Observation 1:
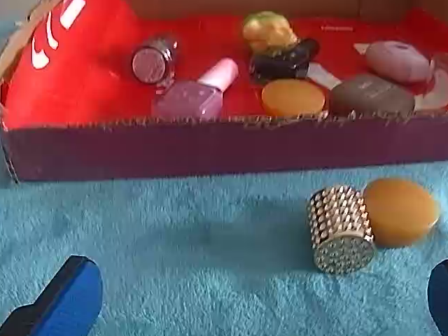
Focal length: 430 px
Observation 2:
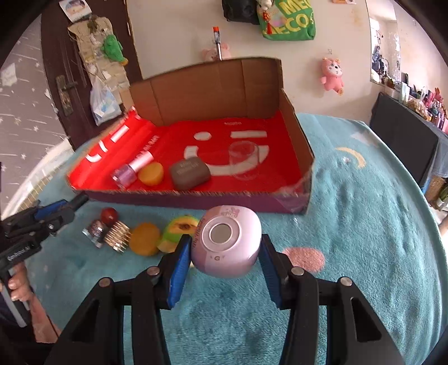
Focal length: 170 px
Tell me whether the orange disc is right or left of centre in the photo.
left
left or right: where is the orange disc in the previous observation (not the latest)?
right
